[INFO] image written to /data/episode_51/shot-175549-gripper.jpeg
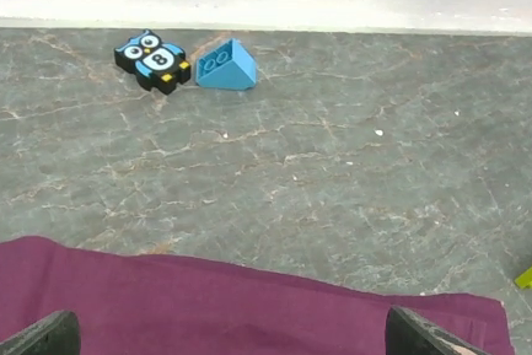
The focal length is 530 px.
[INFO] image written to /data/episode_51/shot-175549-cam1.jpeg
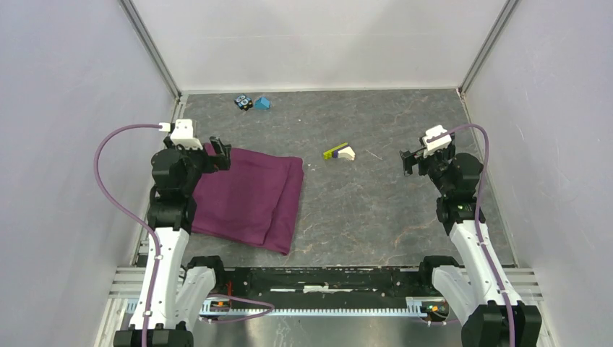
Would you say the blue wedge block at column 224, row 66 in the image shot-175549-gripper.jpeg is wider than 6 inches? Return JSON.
{"answer": false}

